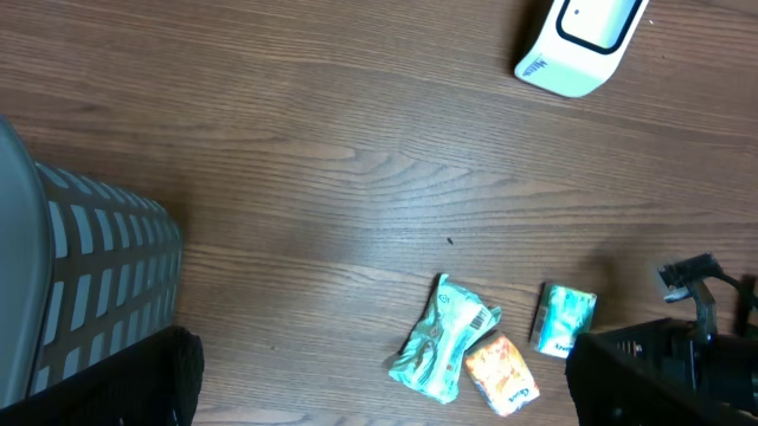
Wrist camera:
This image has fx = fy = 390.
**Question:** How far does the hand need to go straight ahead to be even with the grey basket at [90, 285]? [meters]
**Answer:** 0.085 meters

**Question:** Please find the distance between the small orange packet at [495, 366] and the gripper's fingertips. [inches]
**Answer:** 13.9 inches

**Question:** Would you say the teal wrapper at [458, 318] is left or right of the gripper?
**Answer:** right

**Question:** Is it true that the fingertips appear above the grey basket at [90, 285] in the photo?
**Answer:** no

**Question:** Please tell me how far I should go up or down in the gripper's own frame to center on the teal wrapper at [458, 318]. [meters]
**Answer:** 0.199 meters down

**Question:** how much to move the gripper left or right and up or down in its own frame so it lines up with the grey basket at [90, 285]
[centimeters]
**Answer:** 14.6 centimeters left, 4.5 centimeters down

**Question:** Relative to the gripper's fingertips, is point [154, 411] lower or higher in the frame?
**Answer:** lower

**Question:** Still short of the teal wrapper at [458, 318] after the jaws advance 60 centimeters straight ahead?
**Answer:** no

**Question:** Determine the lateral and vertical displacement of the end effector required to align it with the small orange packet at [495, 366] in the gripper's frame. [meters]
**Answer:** 0.119 meters right, 0.248 meters down

